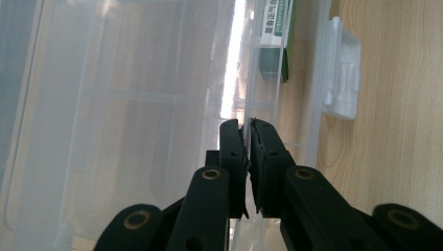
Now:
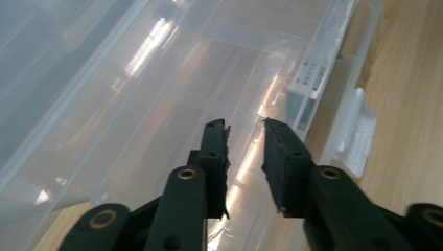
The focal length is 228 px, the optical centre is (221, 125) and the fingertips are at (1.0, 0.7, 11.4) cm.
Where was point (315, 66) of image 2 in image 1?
[273, 4]
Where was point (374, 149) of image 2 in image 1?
[363, 75]
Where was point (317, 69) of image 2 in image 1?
[276, 8]
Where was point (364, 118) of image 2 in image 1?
[347, 47]
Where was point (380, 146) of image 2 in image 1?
[368, 67]
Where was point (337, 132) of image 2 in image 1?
[321, 81]
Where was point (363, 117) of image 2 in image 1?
[345, 46]
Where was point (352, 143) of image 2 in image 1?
[339, 81]
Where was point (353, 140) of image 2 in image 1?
[340, 78]
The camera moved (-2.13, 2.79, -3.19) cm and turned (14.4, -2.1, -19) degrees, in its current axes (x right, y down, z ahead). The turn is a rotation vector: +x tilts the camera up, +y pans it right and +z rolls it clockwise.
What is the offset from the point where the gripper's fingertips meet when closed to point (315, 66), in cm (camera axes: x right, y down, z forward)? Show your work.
Match in image 1: (273, 4)
Lens distortion: small
With the camera's turn undone = (273, 4) rotated by (-14.4, 2.1, 19) degrees = (302, 91)
Shift in y = 91 - 66 = 25 px
Pixels from centre = 91 - 125 = -34 px
Depth = (focal length * move down - pixels from centre * move ahead) / shift = (228 * 2.79 - (-34) * (-3.19)) / 25 = (636.12 - 108.46) / 25 = 527.66 / 25 = 21.1 cm
Right of the camera = (x - centre x) * depth / focal length = (315 - 221) * 21.1 / 228 = 8.7 cm
Down from the camera = (y - centre y) * depth / focal length = (66 - 125) * 21.1 / 228 = -5.5 cm
From the fingertips = (right, down, depth) - fingertips = (8.7, -5.5, 21.1) - (1.0, 0.7, 11.4) = (7.7, -6.2, 9.7) cm
Between the fingers? no
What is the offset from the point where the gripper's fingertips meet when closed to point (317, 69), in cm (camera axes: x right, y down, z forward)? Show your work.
Match in image 1: (276, 8)
Lens distortion: small
With the camera's turn undone = (276, 8) rotated by (-14.4, 2.1, 19) degrees = (304, 95)
Shift in y = 95 - 69 = 26 px
Pixels from centre = 95 - 125 = -30 px
Depth = (focal length * move down - pixels from centre * move ahead) / shift = (228 * 2.79 - (-30) * (-3.19)) / 26 = (636.12 - 95.7) / 26 = 540.42 / 26 = 20.8 cm
Right of the camera = (x - centre x) * depth / focal length = (317 - 221) * 20.8 / 228 = 8.8 cm
Down from the camera = (y - centre y) * depth / focal length = (69 - 125) * 20.8 / 228 = -5.1 cm
From the fingertips = (right, down, depth) - fingertips = (8.8, -5.1, 20.8) - (1.0, 0.7, 11.4) = (7.8, -5.8, 9.4) cm
Between the fingers? no
